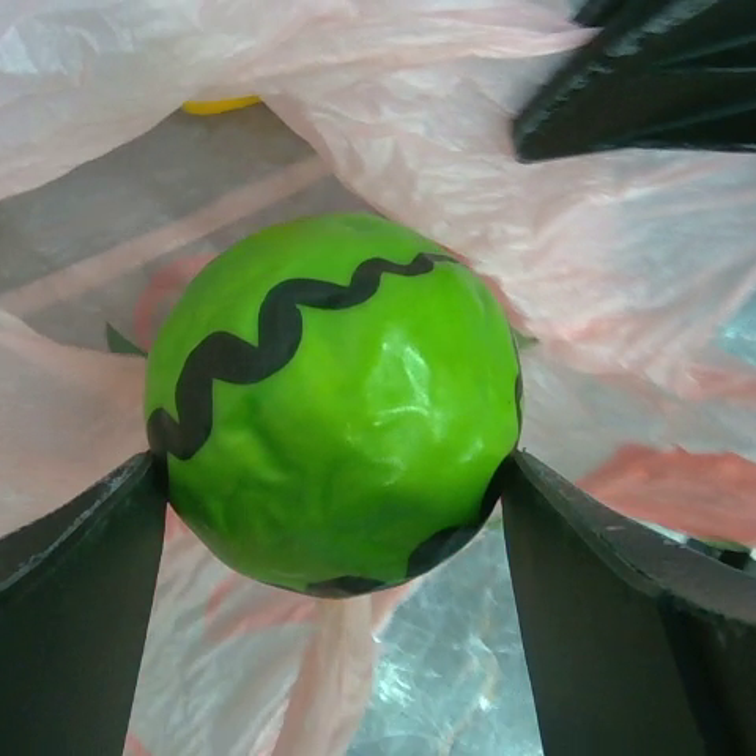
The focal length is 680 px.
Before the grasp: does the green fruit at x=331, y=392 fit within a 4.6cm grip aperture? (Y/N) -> N
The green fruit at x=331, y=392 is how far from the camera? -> Approximately 11.3cm
